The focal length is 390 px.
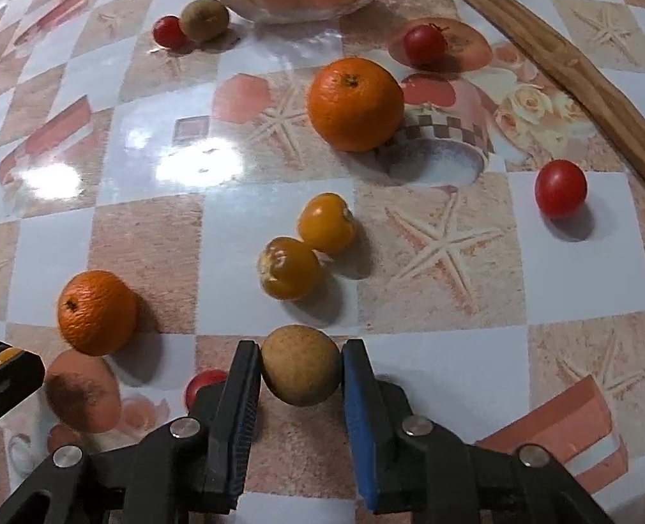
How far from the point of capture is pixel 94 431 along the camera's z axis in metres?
0.149

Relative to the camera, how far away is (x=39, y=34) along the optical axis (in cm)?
24.1

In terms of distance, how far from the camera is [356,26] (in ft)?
0.588

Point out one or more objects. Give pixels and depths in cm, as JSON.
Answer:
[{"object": "brown longan", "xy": [301, 371], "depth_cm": 10.9}]

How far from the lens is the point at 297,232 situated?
0.157m

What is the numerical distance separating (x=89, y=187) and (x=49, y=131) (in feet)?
0.233

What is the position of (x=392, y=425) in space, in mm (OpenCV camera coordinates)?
(16, 37, 83)

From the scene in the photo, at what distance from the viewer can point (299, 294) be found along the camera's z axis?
5.41 inches

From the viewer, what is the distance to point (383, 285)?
0.147m

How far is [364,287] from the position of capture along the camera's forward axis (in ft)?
0.484

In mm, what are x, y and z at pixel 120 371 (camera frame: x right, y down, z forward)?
(-89, 50, 154)

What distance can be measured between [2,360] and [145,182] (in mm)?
111

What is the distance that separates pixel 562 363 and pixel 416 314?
0.206 feet

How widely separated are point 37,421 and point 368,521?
170 millimetres

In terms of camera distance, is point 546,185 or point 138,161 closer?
point 546,185

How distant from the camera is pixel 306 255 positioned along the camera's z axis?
0.444ft

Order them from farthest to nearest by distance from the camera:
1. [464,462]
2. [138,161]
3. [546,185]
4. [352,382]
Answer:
[138,161], [546,185], [352,382], [464,462]

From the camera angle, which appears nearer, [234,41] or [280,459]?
[280,459]
